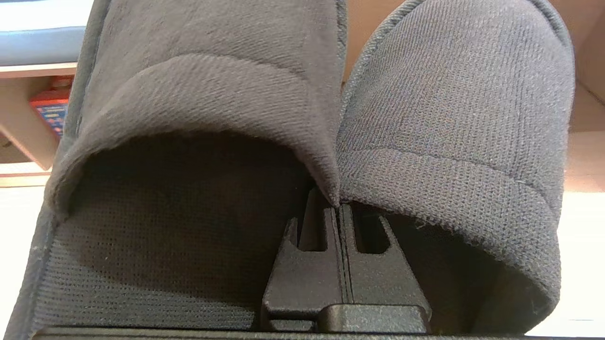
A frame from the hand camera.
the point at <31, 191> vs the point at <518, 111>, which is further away the point at <31, 191>
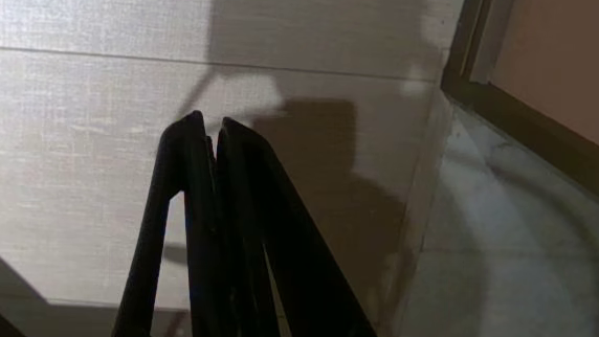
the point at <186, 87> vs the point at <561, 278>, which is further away the point at <561, 278>
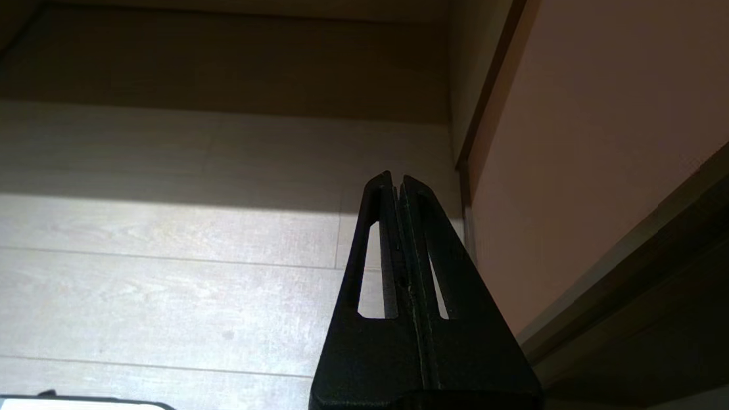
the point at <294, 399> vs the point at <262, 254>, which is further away the point at <262, 254>
